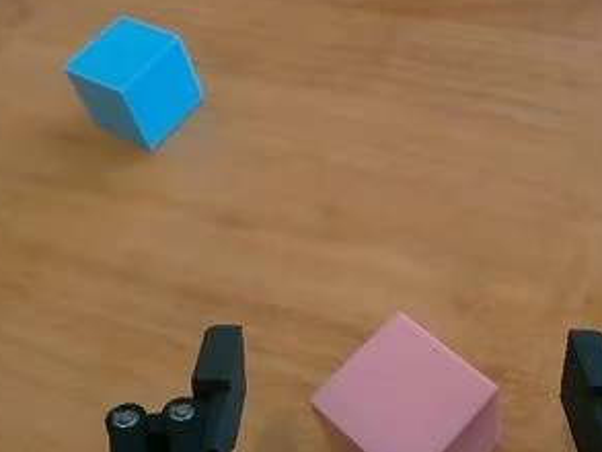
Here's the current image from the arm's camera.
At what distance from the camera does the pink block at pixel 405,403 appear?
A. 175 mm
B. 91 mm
A. 175 mm
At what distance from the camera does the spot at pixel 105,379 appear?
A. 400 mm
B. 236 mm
B. 236 mm
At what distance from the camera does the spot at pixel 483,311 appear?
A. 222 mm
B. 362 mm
A. 222 mm
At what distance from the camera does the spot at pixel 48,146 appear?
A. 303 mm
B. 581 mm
A. 303 mm
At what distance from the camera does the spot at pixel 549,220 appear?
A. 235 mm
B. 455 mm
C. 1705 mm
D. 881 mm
A. 235 mm
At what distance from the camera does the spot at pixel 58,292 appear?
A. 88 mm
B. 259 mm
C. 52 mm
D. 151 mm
B. 259 mm
